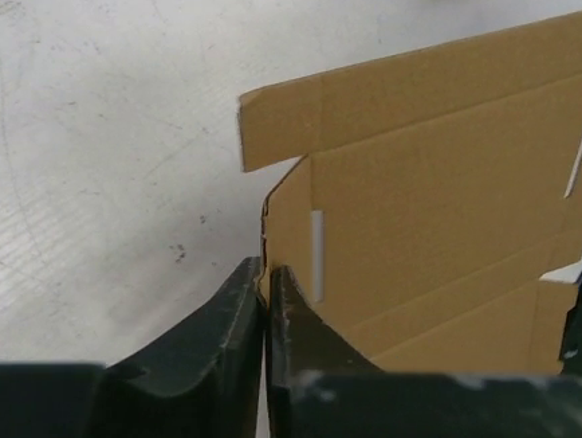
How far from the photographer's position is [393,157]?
0.164 metres

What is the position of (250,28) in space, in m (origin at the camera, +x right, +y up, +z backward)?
(-0.029, 0.133, -0.367)

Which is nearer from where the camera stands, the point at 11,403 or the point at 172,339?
the point at 11,403

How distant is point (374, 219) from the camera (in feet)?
0.573

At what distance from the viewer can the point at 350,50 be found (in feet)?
1.335

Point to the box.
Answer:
(449, 195)

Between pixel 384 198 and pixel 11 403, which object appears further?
pixel 384 198

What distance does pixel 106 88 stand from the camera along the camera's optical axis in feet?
1.025

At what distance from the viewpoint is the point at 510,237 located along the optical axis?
217mm

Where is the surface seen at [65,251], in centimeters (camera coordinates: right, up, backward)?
(-12.4, -1.8, -28.8)

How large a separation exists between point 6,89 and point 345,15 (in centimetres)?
25.1

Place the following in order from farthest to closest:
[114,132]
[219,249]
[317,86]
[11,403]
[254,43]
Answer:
[254,43]
[219,249]
[114,132]
[317,86]
[11,403]

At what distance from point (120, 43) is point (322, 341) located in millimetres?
286

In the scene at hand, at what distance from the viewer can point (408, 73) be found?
149 millimetres

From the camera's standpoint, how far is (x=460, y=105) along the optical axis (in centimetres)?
16.6

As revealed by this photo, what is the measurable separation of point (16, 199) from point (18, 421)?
0.282 meters

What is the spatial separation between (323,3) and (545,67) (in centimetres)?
25.9

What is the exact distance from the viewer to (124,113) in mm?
315
